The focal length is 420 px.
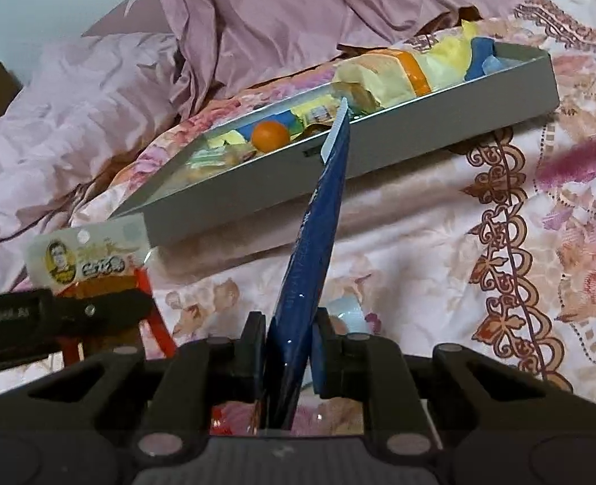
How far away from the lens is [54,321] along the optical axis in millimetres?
158

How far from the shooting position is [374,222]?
323 millimetres

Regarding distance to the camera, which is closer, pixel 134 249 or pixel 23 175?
pixel 134 249

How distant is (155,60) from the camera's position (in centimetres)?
98.1

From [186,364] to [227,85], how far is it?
1.001 m

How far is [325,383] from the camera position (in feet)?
0.312

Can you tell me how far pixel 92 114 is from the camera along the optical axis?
79.1 centimetres

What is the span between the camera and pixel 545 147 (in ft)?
0.815

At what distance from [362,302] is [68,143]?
2.330 ft

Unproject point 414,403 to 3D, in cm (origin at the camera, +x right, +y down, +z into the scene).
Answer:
(2.1, 2.9, 6.9)

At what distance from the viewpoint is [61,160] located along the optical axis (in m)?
0.715

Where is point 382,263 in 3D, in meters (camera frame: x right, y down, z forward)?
(0.066, 0.016, 0.324)

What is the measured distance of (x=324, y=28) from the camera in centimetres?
88.4

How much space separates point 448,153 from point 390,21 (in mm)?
625

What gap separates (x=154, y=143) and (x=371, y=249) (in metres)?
0.434

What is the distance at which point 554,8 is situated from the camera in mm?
416

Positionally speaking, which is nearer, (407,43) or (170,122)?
(407,43)

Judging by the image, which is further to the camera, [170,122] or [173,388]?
[170,122]

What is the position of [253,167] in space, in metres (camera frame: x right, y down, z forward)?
(-0.029, -0.049, 0.275)

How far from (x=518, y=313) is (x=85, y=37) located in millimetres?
1549

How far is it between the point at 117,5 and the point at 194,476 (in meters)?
1.631

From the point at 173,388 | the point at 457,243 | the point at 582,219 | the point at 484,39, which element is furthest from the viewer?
the point at 484,39

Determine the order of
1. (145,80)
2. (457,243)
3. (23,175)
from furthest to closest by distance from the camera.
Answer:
(145,80) > (23,175) > (457,243)
